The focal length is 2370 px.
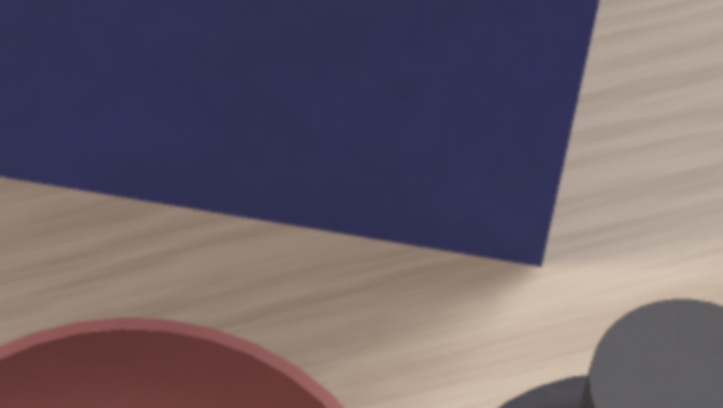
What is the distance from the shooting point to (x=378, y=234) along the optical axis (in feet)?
1.873

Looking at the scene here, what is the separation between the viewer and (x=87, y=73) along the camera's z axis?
53.8 cm

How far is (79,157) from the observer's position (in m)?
0.565

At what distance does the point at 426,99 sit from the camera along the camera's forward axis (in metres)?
0.526

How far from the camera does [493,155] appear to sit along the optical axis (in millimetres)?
539

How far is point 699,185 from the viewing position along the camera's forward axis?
0.588 metres
